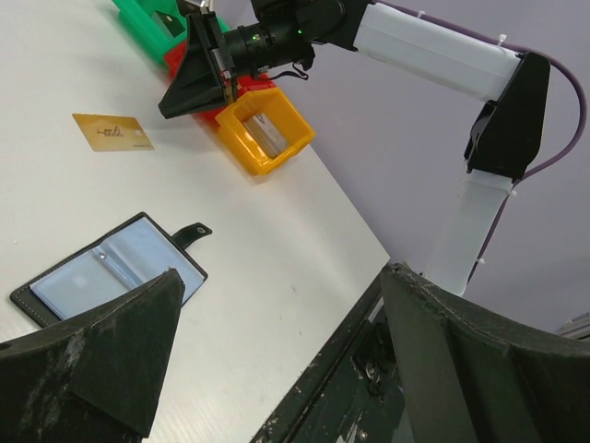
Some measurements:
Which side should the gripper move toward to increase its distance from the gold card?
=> right
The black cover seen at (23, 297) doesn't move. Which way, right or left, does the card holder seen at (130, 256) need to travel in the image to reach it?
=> left
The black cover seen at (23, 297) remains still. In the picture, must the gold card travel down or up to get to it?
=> down
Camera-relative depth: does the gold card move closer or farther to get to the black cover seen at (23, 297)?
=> closer
